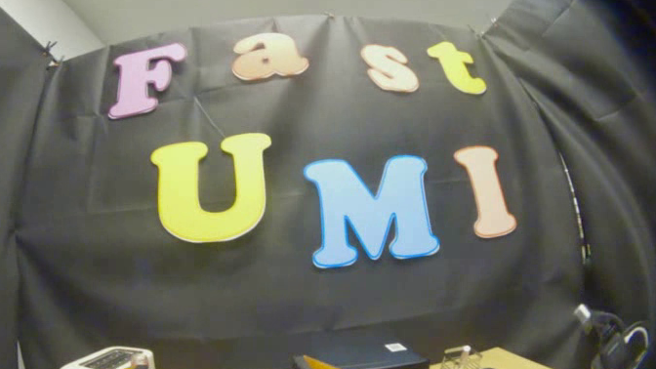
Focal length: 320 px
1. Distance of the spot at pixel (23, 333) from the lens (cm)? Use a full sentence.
Looking through the camera, the spot at pixel (23, 333) is about 50.6 centimeters away.
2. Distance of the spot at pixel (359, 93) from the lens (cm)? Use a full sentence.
Looking through the camera, the spot at pixel (359, 93) is about 103.6 centimeters away.
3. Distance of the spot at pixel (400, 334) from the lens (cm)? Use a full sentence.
Looking through the camera, the spot at pixel (400, 334) is about 76.7 centimeters away.
